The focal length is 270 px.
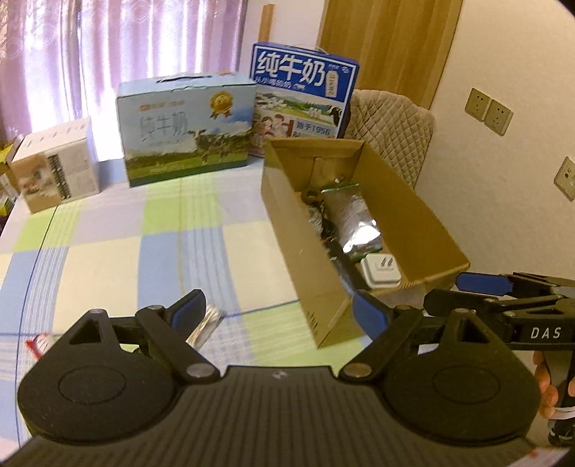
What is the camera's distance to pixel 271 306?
376mm

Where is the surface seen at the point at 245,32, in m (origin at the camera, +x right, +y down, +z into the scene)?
(-0.172, -0.972, 1.056)

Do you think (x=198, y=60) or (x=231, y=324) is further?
(x=198, y=60)

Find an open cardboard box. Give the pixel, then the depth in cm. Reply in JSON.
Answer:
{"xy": [424, 216], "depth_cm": 39.4}

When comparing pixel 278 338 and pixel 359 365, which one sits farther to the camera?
pixel 278 338

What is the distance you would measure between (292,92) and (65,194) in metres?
0.536

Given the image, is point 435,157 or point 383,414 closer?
point 383,414

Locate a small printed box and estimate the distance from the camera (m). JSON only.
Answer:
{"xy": [54, 165], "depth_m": 0.373}

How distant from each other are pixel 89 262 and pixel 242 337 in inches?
11.07

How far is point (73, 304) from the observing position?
30.4 cm

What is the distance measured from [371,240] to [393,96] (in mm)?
520

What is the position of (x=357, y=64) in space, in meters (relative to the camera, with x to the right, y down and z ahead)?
(0.158, -0.337, 0.458)

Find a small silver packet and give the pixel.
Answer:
(207, 325)

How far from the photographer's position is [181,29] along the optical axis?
98.9 centimetres

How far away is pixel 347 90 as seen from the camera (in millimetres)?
501

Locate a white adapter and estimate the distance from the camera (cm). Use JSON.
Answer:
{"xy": [381, 269], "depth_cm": 41.2}

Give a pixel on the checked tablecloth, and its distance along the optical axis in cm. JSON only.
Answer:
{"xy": [151, 252], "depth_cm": 40.4}

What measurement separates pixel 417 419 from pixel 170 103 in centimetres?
52.5

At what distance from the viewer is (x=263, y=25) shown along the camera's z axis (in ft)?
2.491

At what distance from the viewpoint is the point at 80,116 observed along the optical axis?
1046 millimetres

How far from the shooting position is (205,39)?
1049 millimetres

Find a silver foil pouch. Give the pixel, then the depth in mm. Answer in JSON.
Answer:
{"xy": [354, 223], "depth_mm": 461}

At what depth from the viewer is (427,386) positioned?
4.8 centimetres
